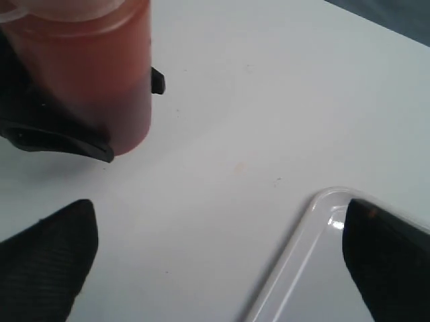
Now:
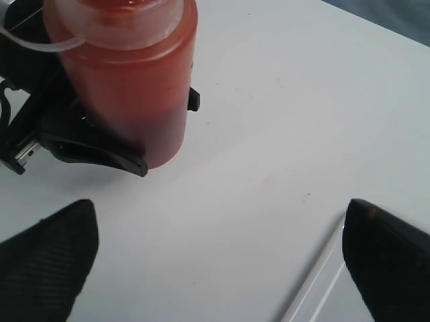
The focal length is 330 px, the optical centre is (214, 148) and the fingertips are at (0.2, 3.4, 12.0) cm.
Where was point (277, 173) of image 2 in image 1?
[248, 159]
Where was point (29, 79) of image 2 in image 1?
out of view
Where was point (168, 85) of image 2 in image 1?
[125, 62]
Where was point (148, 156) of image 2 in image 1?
[113, 141]
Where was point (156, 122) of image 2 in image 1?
[117, 104]
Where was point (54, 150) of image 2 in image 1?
[13, 139]
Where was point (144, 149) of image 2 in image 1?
[108, 134]
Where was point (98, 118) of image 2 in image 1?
[54, 100]
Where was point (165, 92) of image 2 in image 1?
[123, 69]
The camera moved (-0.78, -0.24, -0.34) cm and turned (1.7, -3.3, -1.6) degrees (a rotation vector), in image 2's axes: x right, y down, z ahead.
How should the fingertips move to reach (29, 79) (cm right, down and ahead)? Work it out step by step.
Same point in image 1: out of view, so can't triangulate
Depth ≈ 23.9 cm
Right of the camera = (x − centre x) × depth / focal length = (29 − 214) × 23.9 / 330 = -13.4 cm
Down from the camera = (y − centre y) × depth / focal length = (79 − 148) × 23.9 / 330 = -5.0 cm
Offset = (right, down, depth) − fingertips = (-13.4, -5.0, 23.9) − (0.2, 3.4, 12.0) = (-13.6, -8.4, 11.9) cm
Between the fingers? no
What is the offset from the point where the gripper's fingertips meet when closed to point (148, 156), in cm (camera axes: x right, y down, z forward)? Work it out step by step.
Same point in image 1: (113, 141)
Lens distortion: small, but the point shifts too little to triangulate reliably
Depth ≈ 23.8 cm
Right of the camera = (x − centre x) × depth / focal length = (148 − 214) × 23.8 / 330 = -4.8 cm
Down from the camera = (y − centre y) × depth / focal length = (156 − 148) × 23.8 / 330 = 0.6 cm
Offset = (right, down, depth) − fingertips = (-4.8, 0.6, 23.8) − (0.2, 3.4, 12.0) = (-5.0, -2.8, 11.8) cm
Between the fingers? no
